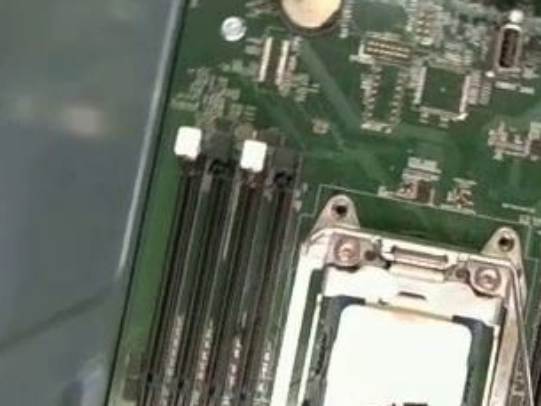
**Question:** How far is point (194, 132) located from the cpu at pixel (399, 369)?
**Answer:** It comes to 9.8 centimeters.

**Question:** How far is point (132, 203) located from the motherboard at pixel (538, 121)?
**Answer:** It comes to 13.5 centimeters.

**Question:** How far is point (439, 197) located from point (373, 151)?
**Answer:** It comes to 2.6 centimeters.

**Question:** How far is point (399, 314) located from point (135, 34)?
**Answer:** It comes to 11.6 centimeters.

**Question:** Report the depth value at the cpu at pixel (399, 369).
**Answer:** Somewhere near 22.3 centimeters.

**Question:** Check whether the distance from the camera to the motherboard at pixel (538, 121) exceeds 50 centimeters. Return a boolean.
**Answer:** False

